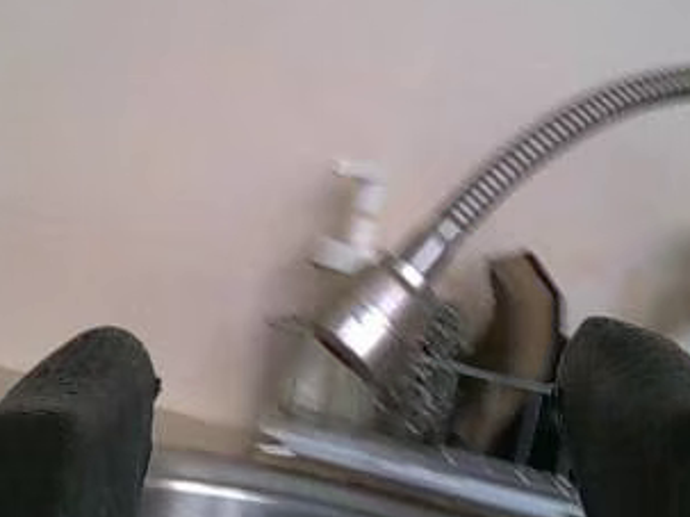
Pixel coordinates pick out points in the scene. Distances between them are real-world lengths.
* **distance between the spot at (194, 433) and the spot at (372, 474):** 5.1 in
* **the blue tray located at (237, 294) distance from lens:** not in frame
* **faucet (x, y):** (620, 112)
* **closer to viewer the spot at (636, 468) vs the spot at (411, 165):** the spot at (636, 468)
